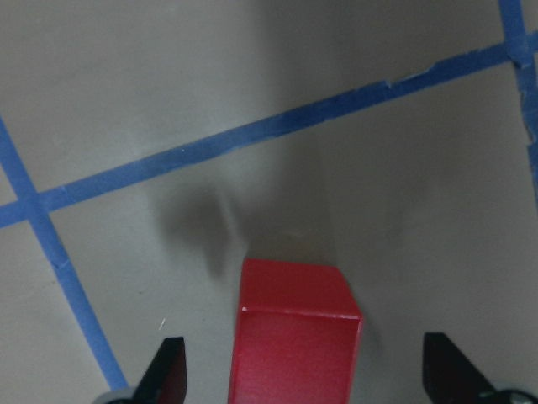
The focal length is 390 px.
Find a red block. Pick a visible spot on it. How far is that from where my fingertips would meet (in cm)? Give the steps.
Where the fingertips would meet: at (301, 343), depth ≈ 16.0 cm
Red block: at (299, 317), depth ≈ 15.1 cm
Ahead = object depth - fingertip depth = 15.1 - 16.0 = -0.9 cm
Right of the fingertips ≈ -0.1 cm
Down from the fingertips ≈ -1.3 cm
Distance = √(ahead² + right² + down²) = √((-0.9)² + (-0.1)² + (-1.3)²) = 1.6 cm
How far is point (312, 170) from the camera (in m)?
0.186
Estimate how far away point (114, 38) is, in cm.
17.0
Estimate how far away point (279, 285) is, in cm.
16.9
